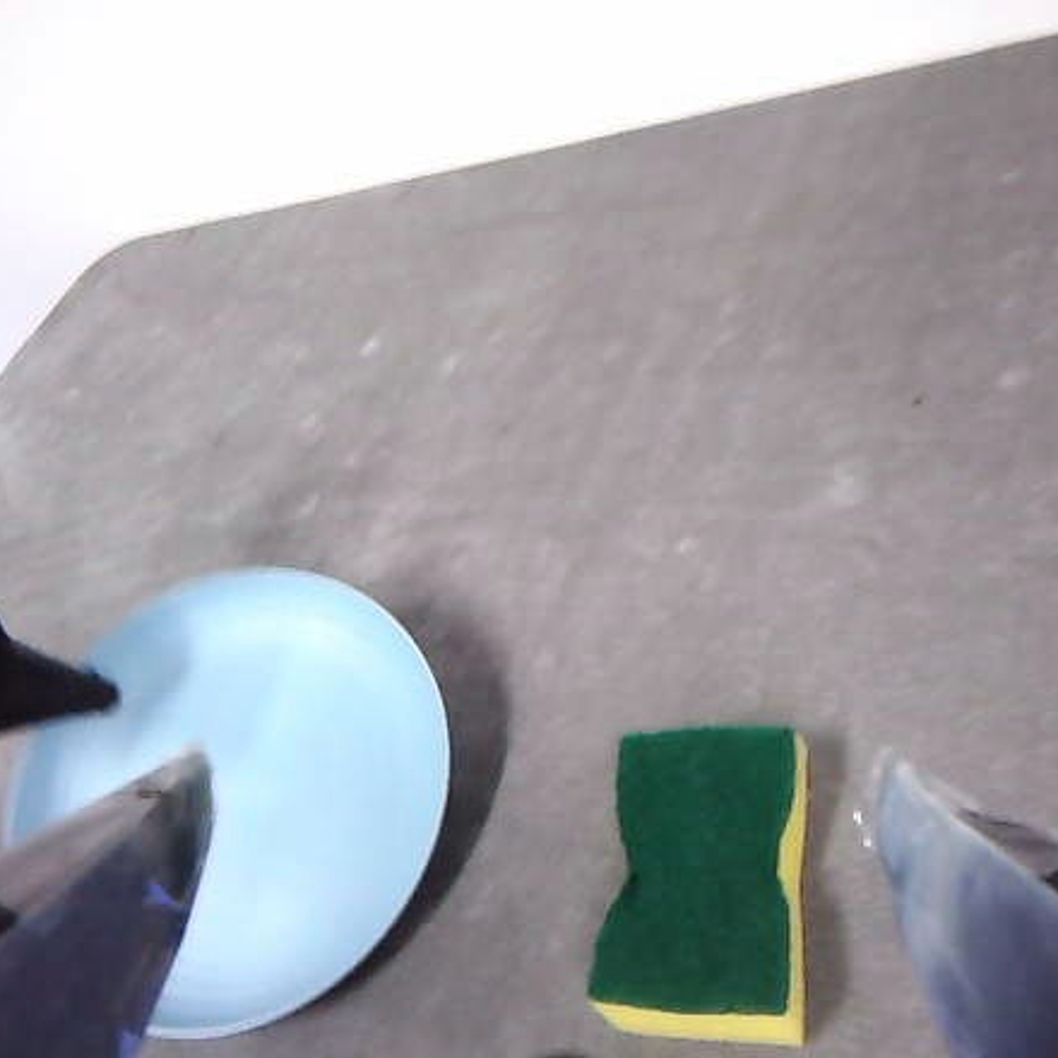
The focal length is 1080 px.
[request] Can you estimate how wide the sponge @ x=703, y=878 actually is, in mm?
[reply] 61 mm
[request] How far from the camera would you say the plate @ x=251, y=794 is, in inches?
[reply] 20.1 in
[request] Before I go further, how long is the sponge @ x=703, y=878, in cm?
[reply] 10.4 cm
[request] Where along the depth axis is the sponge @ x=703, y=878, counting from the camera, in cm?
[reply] 36.1 cm
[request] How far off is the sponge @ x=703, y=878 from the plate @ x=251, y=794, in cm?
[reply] 24.3 cm
